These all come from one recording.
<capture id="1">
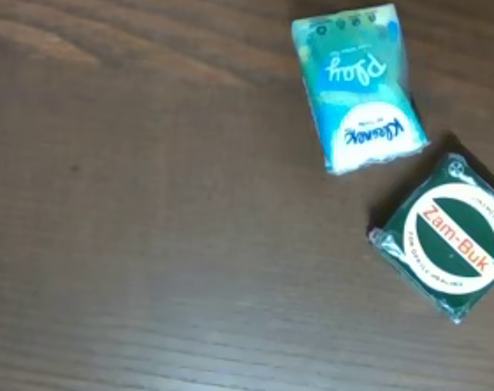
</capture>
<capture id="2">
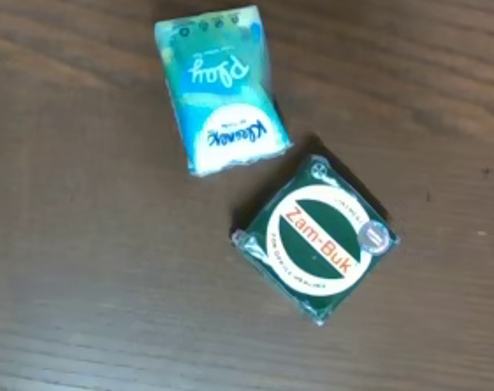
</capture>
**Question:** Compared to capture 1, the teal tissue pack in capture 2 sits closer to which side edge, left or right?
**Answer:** left

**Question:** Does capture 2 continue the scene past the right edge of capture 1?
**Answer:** yes

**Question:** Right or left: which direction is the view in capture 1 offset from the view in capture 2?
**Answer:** left

